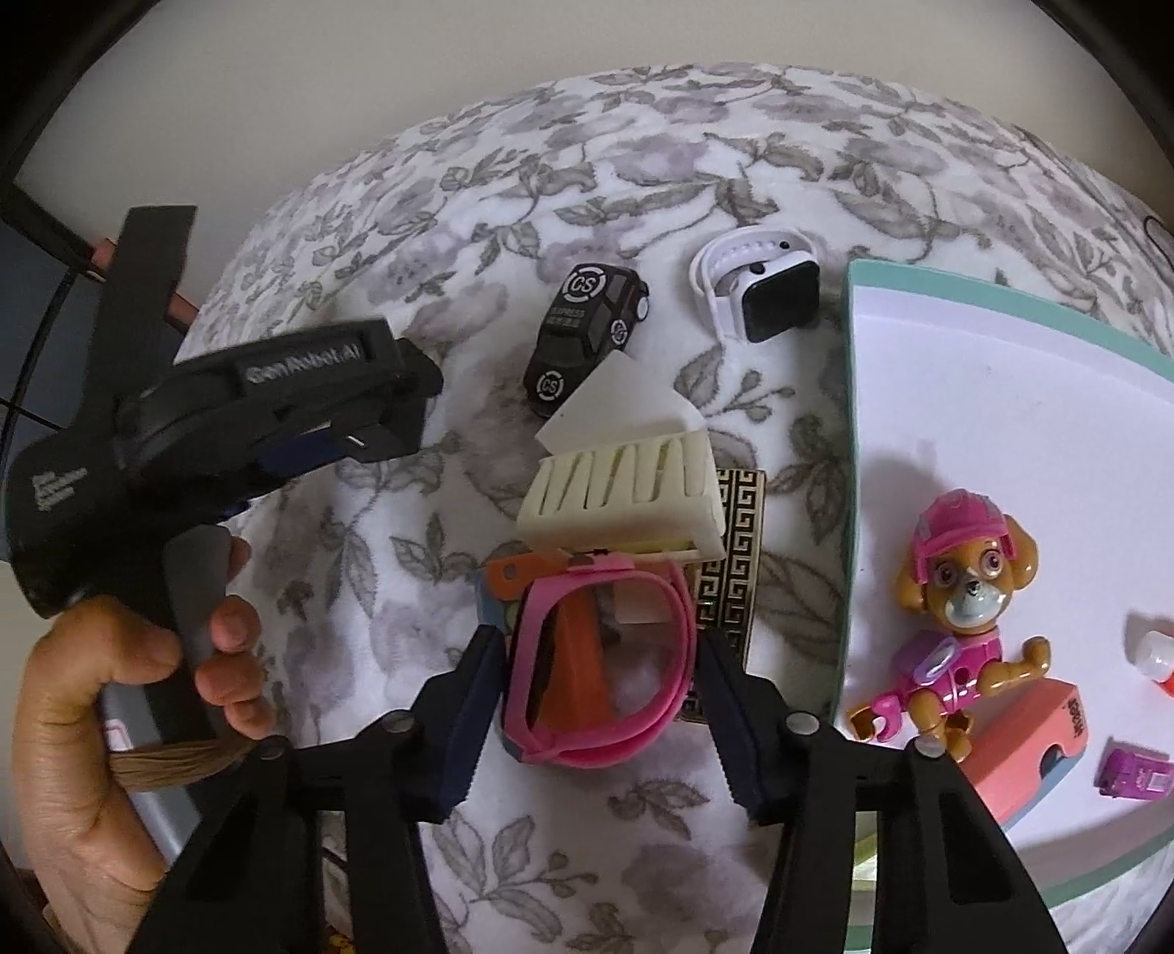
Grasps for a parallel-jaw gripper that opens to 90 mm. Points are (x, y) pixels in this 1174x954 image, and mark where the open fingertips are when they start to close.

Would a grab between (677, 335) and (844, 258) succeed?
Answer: Yes

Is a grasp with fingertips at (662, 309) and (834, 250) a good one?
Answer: Yes

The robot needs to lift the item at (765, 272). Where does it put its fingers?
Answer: [[686, 339], [815, 237]]

